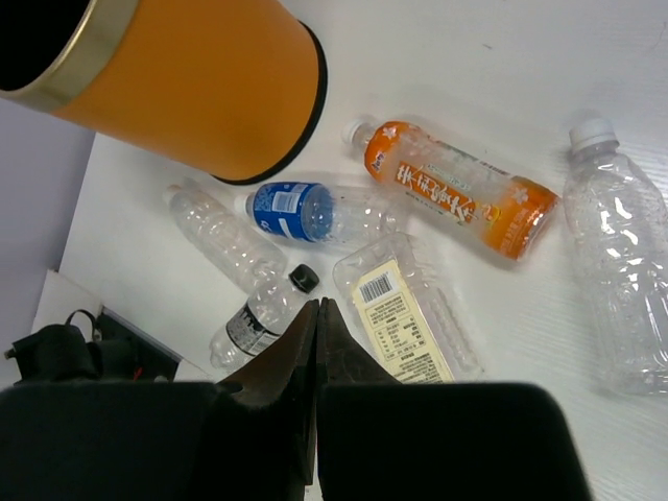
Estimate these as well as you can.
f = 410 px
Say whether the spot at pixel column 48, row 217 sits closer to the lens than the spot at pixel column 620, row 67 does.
no
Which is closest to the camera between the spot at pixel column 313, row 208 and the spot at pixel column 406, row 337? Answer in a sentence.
The spot at pixel column 406, row 337 is closest.
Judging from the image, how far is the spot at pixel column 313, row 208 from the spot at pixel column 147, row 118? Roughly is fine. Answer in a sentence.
It's about 18 centimeters.
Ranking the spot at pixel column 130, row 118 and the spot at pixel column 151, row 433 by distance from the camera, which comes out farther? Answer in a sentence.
The more distant is the spot at pixel column 130, row 118.
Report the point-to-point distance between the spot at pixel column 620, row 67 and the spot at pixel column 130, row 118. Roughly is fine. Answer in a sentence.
My estimate is 43 centimeters.
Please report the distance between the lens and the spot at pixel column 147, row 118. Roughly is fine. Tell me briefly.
About 37 centimeters from the camera.
